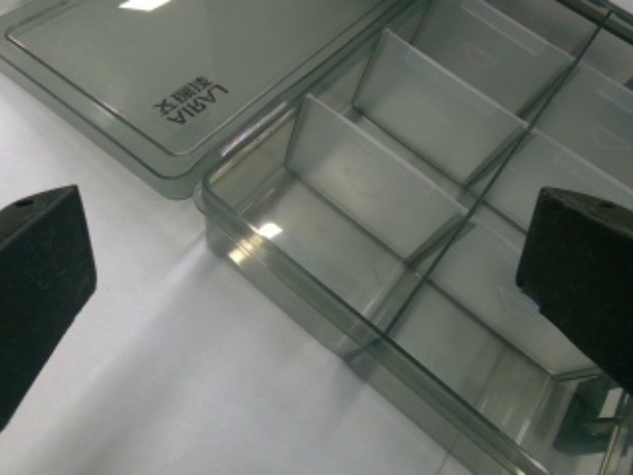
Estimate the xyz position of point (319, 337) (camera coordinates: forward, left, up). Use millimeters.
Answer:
(144, -1, -33)

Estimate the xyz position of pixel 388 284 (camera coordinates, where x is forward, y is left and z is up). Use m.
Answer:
(0.163, -0.026, -0.017)

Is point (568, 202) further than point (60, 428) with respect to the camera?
No

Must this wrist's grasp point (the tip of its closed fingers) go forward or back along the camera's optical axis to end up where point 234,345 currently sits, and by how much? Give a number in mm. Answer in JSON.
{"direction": "forward", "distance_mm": 33}

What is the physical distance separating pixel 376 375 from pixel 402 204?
5.6cm

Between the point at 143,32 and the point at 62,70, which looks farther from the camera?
the point at 143,32

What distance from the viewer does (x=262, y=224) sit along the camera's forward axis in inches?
6.35

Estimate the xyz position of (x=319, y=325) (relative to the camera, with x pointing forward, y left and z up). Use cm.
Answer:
(13.6, -0.1, -2.8)

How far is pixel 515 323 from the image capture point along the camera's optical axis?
0.152 m

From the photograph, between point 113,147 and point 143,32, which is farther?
point 143,32

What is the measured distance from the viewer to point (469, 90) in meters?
0.158

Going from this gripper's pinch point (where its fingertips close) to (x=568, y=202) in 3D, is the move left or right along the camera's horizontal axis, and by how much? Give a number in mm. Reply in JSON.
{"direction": "right", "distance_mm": 52}

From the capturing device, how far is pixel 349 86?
7.36 inches

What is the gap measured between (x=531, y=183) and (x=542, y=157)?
0.042ft

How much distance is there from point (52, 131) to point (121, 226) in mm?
52

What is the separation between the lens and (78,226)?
0.259 ft

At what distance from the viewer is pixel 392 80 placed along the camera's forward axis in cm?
17.4

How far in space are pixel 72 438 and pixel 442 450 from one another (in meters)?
0.114

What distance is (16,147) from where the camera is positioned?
15.3 centimetres

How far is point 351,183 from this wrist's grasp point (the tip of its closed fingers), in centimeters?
5.3

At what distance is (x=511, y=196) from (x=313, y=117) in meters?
0.089

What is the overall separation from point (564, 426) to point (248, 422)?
106mm

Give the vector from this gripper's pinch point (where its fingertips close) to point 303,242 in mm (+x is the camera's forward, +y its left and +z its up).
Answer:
(55, 0, -6)

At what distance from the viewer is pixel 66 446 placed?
0.383 feet

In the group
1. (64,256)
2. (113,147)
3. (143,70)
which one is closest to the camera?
(64,256)

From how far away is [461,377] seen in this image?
0.505ft

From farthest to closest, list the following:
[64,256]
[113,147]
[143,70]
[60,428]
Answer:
[143,70], [113,147], [60,428], [64,256]
